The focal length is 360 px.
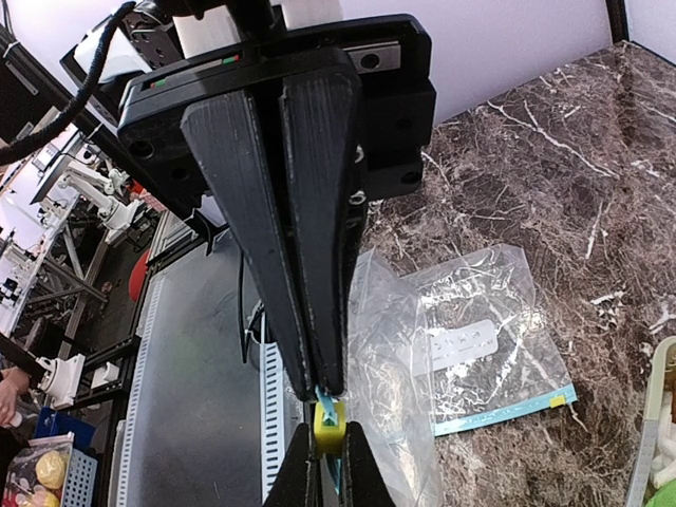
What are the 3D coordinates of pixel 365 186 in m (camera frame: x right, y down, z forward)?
(0.013, -0.024, 0.126)

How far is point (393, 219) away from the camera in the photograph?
1.745 feet

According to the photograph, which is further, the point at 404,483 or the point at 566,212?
the point at 566,212

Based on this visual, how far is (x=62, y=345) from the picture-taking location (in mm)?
2455

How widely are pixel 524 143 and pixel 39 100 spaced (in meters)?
0.985

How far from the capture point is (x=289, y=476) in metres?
0.066

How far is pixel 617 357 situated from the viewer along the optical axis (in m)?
0.260

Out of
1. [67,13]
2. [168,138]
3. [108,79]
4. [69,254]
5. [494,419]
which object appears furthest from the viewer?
[69,254]

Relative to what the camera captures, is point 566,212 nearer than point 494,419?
No

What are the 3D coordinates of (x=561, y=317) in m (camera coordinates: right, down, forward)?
(0.241, 0.065, 0.317)

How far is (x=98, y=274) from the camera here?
3.331 metres

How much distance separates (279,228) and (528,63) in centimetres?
69.0

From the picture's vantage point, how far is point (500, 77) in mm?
559

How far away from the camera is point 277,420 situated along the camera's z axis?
1.419 feet

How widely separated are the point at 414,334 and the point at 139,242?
350.0cm

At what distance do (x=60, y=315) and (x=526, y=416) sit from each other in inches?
148.87

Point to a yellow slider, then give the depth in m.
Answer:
(330,414), 0.085 m

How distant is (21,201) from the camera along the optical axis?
2813 mm
